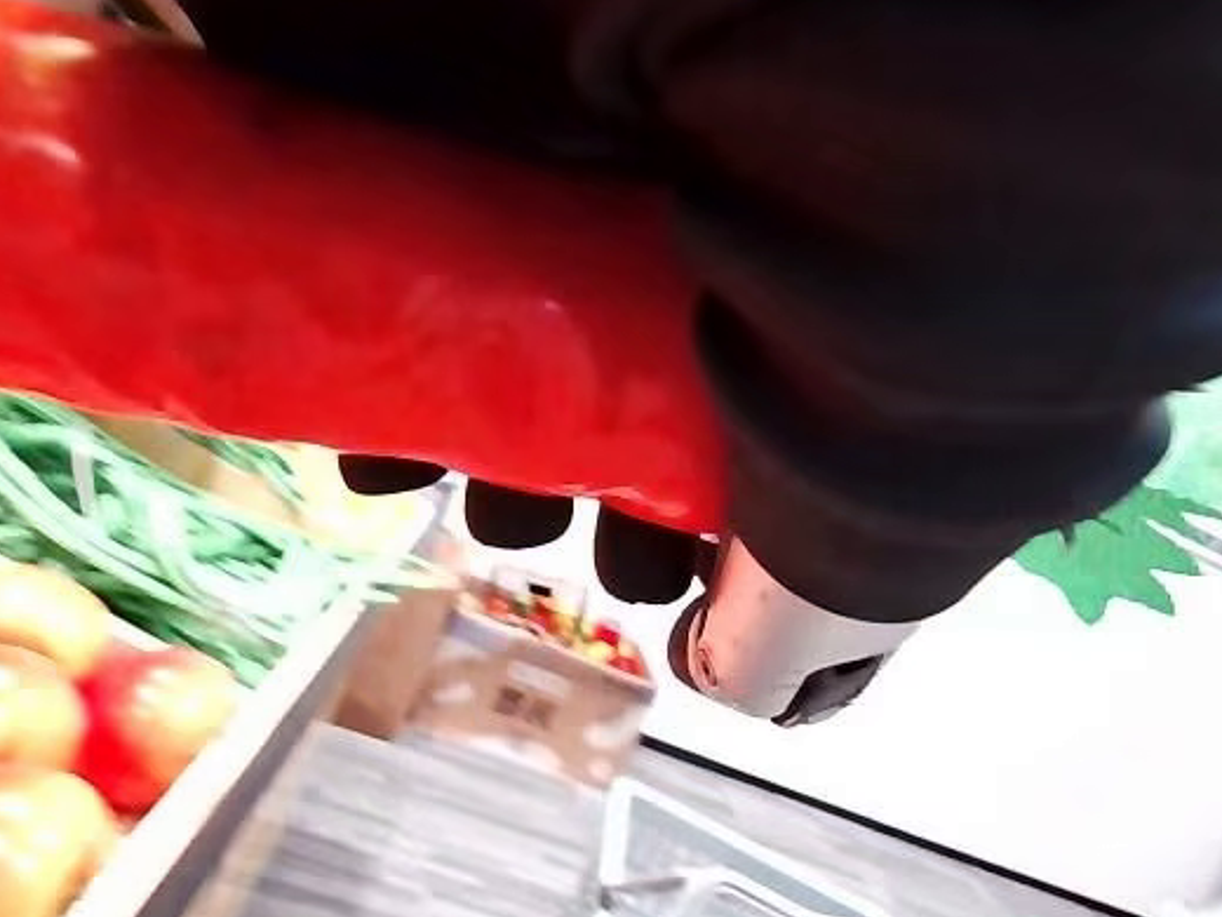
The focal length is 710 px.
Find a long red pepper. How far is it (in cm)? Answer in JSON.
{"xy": [90, 219], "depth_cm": 7.3}
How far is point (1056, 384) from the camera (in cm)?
5.8
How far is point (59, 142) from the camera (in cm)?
7.1
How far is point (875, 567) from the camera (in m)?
0.081
